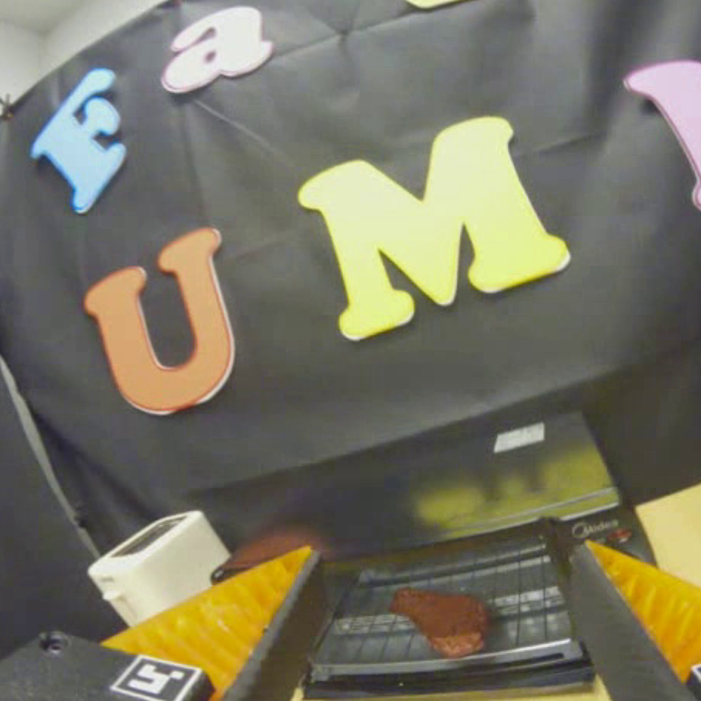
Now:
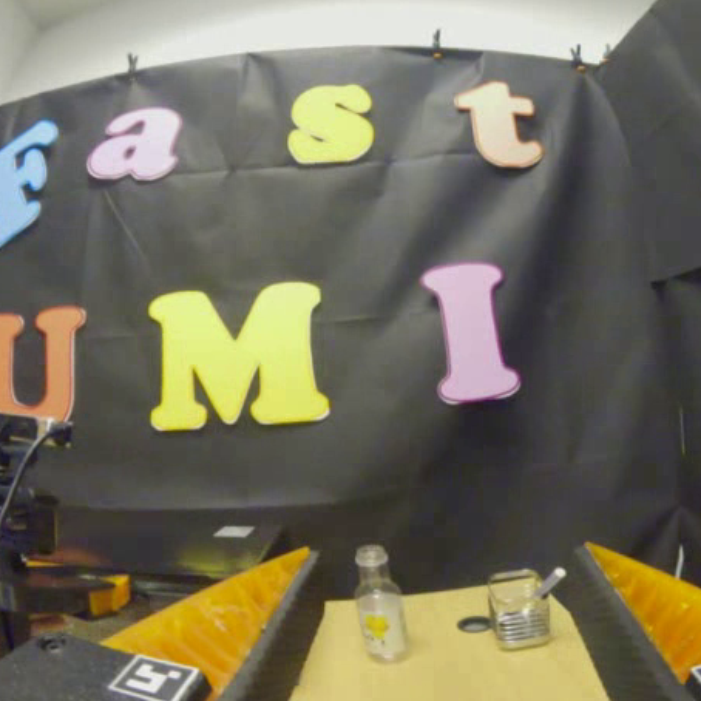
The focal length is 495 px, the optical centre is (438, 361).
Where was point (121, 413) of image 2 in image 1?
[300, 333]
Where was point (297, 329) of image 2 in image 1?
[497, 168]
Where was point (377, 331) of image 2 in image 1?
[594, 151]
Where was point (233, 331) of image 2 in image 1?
[416, 191]
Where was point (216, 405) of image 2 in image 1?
[423, 285]
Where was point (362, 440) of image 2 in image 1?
[621, 283]
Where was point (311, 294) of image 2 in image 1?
[498, 126]
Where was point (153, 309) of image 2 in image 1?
[304, 197]
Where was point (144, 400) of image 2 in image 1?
[326, 308]
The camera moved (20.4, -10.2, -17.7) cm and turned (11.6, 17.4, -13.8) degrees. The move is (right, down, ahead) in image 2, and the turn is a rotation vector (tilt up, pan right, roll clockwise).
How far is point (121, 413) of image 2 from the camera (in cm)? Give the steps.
Same point in image 1: (300, 333)
Lens distortion: too large to triangulate
Depth by eye ≈ 82.4 cm
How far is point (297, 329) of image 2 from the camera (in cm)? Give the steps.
Same point in image 1: (497, 168)
Lens distortion: too large to triangulate
Depth by eye ≈ 91.9 cm
